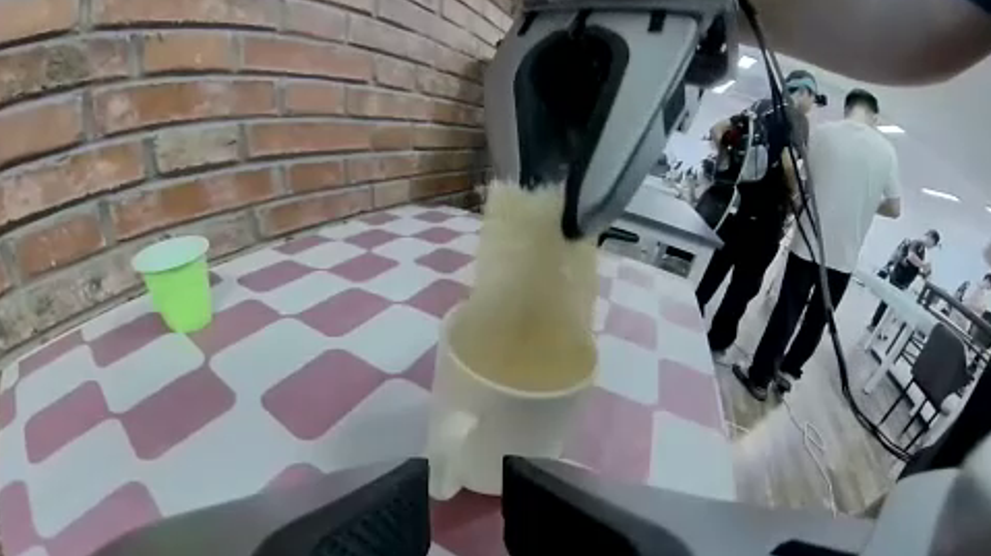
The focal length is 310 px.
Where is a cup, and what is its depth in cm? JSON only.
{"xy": [483, 420], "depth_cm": 13.7}
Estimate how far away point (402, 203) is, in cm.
68.8
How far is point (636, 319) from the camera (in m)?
0.384
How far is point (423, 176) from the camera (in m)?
0.718
